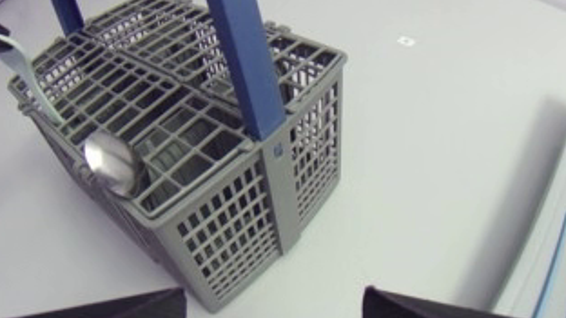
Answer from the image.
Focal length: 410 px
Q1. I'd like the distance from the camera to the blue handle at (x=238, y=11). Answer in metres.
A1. 0.149m.

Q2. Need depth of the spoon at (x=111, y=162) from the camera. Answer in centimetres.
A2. I'd say 16.9cm.

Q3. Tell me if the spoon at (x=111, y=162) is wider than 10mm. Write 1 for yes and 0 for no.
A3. 1

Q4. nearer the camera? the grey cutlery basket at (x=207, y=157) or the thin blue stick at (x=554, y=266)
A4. I'd say the grey cutlery basket.

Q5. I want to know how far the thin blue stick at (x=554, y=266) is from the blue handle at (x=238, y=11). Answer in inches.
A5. 10.6in or so.

